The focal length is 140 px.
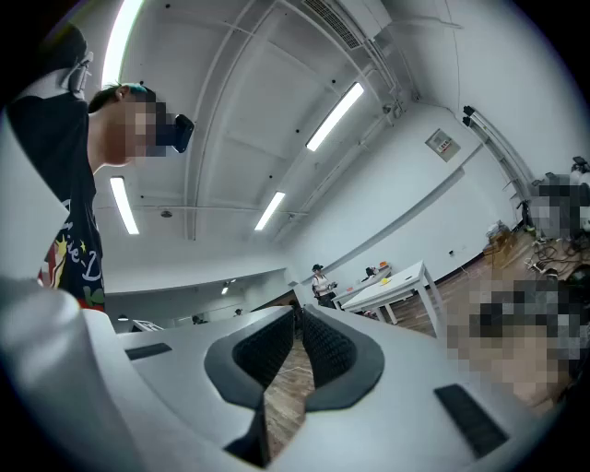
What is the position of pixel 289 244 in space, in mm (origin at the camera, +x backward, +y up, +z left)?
(-4648, -300, 170)

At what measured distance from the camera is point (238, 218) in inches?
137.82

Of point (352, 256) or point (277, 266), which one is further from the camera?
point (277, 266)

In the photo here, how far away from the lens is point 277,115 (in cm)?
180.2

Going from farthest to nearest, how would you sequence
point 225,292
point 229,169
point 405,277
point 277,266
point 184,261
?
point 225,292
point 277,266
point 184,261
point 229,169
point 405,277

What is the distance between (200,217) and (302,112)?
2.967 metres

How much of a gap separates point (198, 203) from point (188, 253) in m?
1.494

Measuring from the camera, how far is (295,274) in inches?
176.54

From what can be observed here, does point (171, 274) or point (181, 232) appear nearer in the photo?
point (171, 274)

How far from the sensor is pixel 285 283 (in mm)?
5492

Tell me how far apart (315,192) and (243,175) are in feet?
5.386

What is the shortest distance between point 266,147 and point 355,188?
1.999 m

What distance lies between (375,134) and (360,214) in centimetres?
174.3

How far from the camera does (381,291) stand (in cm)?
101.3

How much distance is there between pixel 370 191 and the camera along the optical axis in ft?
8.503

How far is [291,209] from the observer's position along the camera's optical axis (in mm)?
3945

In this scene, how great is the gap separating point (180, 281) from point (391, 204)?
483.4 centimetres

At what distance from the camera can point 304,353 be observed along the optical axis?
2.147m

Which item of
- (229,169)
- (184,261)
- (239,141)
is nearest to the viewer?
(239,141)

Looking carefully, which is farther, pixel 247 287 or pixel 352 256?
pixel 247 287

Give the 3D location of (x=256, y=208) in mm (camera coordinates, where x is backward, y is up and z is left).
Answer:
(-3475, 696, 983)

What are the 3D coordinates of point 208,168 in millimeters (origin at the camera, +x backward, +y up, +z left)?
(-2000, 1142, 1454)

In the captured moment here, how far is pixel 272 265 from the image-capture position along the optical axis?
4.372 m
